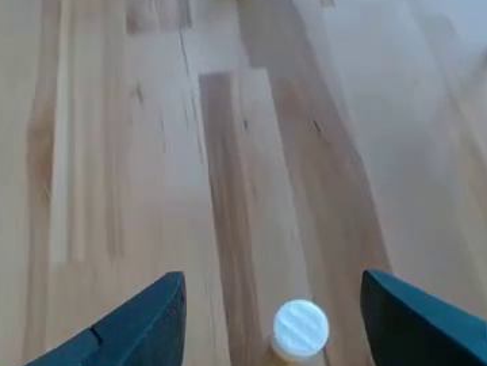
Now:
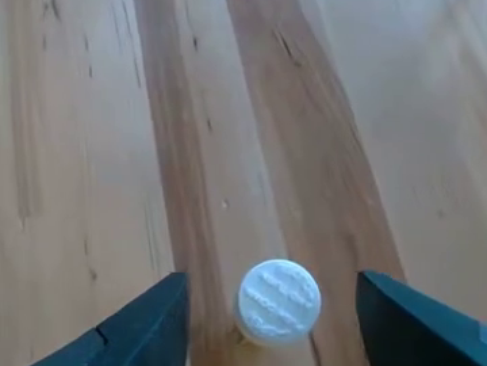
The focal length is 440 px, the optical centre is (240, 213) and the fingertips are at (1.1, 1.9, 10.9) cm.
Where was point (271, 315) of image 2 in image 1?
[295, 338]
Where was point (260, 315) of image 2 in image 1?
[288, 338]
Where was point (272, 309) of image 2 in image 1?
[297, 334]
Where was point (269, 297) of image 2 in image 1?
[295, 325]
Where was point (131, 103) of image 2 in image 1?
[195, 173]
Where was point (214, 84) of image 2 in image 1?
[259, 160]
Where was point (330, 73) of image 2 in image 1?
[353, 151]
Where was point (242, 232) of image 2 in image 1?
[277, 277]
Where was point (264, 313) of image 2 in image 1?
[291, 337]
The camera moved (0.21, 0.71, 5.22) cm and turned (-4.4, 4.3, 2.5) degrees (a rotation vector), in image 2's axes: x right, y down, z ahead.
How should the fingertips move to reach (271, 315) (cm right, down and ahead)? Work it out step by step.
In image 1: (295, 338)
Lens distortion: small
Without the rotation = (295, 338) rotated by (4.4, -4.3, -2.5) degrees = (266, 300)
Parallax in y = 300 - 315 = -15 px
Pixels from centre = 300 - 213 = 87 px
Depth = (focal length · move down - pixels from centre · move ahead) / parallax = (440 · 0.71 - 87 · 5.22) / (-15) = (312.4 - 454.14) / (-15) = -141.74 / (-15) = 9.4 cm
Right of the camera = (x - centre x) · depth / focal length = (271 - 240) · 9.4 / 440 = 0.7 cm
Down from the camera = (y - centre y) · depth / focal length = (315 - 213) · 9.4 / 440 = 2.2 cm
From the fingertips = (right, down, depth) - fingertips = (0.7, 2.2, 9.4) - (1.1, 1.9, 10.9) = (-0.4, 0.3, -1.5) cm
Between the fingers? yes
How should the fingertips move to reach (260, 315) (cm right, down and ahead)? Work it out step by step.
In image 1: (288, 338)
Lens distortion: small, but there's too little parallax to triangulate reliably
Depth by eye ≈ 9.4 cm
Right of the camera = (x - centre x) · depth / focal length = (260 - 240) · 9.4 / 440 = 0.4 cm
Down from the camera = (y - centre y) · depth / focal length = (315 - 213) · 9.4 / 440 = 2.2 cm
From the fingertips = (right, down, depth) - fingertips = (0.4, 2.2, 9.4) - (1.1, 1.9, 10.9) = (-0.7, 0.3, -1.5) cm
Between the fingers? yes
